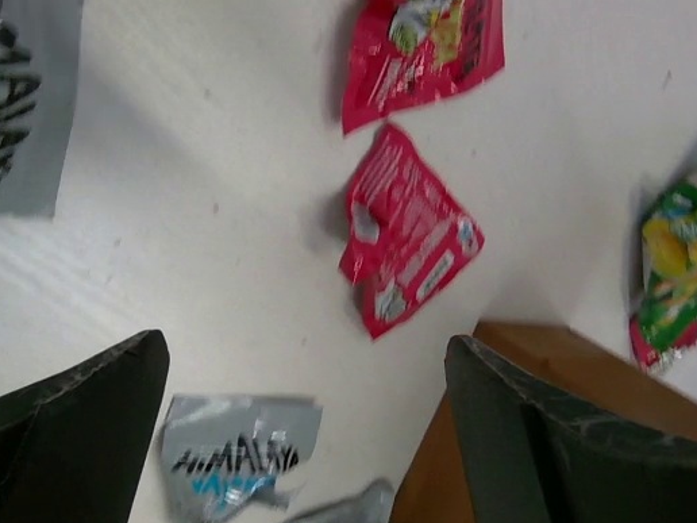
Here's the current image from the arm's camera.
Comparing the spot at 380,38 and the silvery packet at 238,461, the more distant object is the silvery packet at 238,461.
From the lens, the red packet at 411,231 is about 27.5 cm away.
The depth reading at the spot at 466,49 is 25.1 cm.
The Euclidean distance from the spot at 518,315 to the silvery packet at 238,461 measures 22.3 cm.
